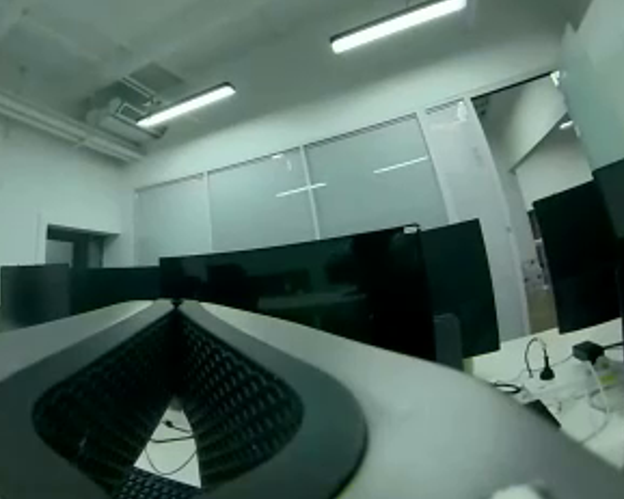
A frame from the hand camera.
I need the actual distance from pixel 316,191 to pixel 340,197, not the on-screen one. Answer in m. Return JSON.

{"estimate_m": 0.24}

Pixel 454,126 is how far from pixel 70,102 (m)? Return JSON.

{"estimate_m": 4.26}

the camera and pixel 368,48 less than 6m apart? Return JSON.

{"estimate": true}

